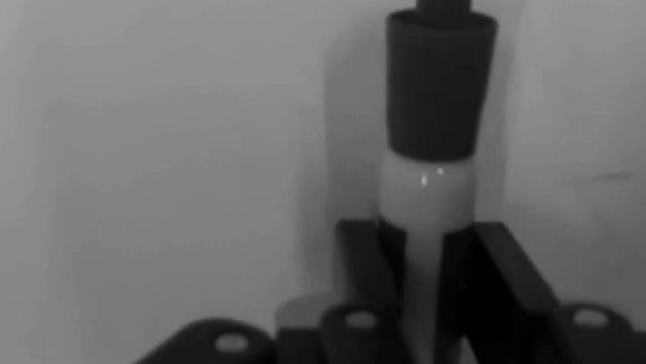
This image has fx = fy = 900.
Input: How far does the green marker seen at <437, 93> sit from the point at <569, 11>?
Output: 4.6 centimetres.
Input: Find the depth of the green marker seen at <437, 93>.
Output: 15.5 centimetres.
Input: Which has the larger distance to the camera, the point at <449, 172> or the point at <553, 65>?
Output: The point at <553, 65>.
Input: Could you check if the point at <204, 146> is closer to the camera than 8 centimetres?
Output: No.
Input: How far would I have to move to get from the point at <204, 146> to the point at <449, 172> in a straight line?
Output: 5.4 centimetres.
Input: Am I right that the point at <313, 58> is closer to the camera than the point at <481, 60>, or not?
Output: No.
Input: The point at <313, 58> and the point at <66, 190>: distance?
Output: 5.9 centimetres.
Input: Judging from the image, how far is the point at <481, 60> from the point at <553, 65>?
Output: 3.9 centimetres.
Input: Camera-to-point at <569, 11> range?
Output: 18.4 centimetres.
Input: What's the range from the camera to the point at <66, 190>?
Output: 18.8 centimetres.
